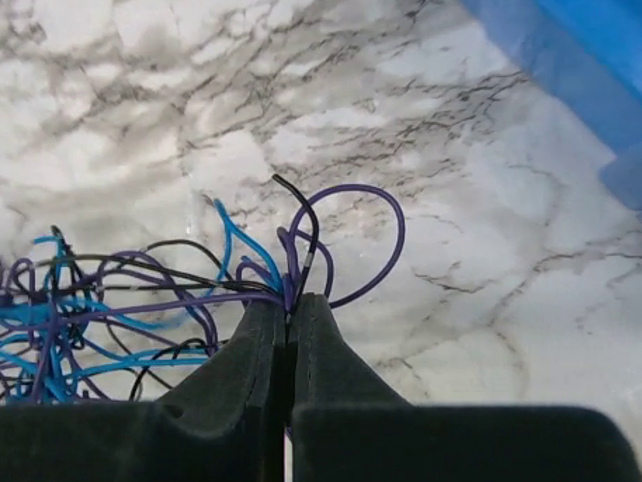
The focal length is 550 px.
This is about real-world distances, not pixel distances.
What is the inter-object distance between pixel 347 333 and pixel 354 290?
0.067 ft

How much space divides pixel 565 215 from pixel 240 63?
16.4cm

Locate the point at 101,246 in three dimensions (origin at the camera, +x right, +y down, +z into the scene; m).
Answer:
(-0.118, 0.003, 0.296)

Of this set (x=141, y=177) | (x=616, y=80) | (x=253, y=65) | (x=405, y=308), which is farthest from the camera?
(x=141, y=177)

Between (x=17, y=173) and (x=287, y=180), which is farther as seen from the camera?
(x=17, y=173)

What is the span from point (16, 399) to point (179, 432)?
1.087ft

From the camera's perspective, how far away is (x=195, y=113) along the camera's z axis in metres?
0.28

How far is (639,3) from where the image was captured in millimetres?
210

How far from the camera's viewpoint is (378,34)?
0.24m

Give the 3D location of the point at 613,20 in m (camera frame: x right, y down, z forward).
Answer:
(0.061, -0.046, 0.115)

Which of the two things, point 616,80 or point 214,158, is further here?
point 214,158

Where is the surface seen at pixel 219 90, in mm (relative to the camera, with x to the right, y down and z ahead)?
(-50, -74, 272)

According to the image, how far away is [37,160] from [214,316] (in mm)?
141

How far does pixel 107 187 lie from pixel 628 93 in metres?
0.25

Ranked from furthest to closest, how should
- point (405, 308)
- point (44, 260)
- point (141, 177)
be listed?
point (44, 260) → point (141, 177) → point (405, 308)

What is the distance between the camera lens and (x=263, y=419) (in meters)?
0.07

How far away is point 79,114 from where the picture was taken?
30.0 centimetres

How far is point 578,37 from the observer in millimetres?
118

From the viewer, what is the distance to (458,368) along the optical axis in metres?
0.24

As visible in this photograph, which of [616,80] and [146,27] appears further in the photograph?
[146,27]

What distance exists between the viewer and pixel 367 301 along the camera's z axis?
0.816ft

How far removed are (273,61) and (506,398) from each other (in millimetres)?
184

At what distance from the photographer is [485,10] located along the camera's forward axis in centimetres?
20.4
